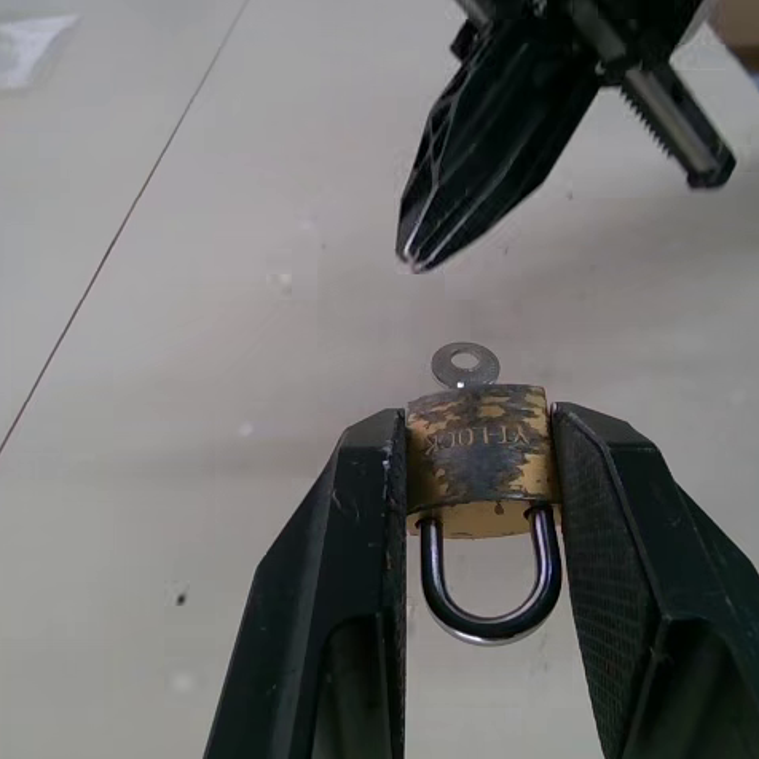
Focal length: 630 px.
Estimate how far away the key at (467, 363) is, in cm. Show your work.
Real size ≈ 1.3 cm
Endpoints: (431, 368), (497, 359)
Size in the image = √((497 − 431)² + (368 − 359)²) = 67 px
Distance = focal length × real size / size in the image = 630 × 1.3 / 67 = 12.2 cm
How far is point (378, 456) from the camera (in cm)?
8.0
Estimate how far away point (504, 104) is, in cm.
14.0
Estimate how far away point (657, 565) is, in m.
0.062
